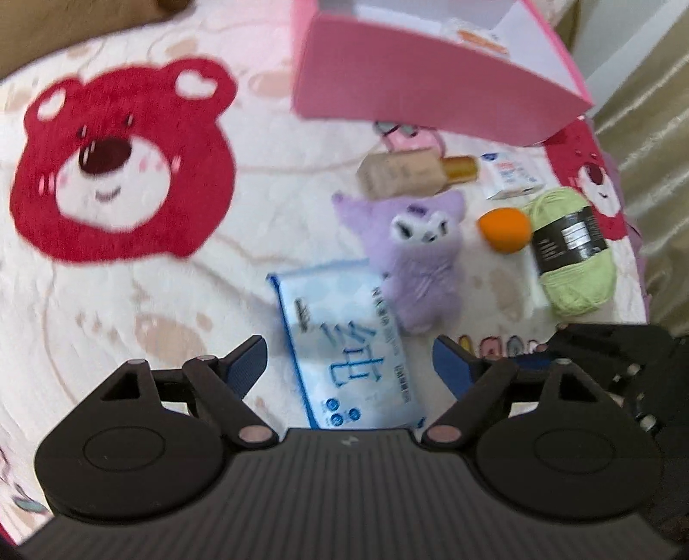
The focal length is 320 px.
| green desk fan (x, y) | Not in frame |
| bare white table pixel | Not in frame |
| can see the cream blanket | True |
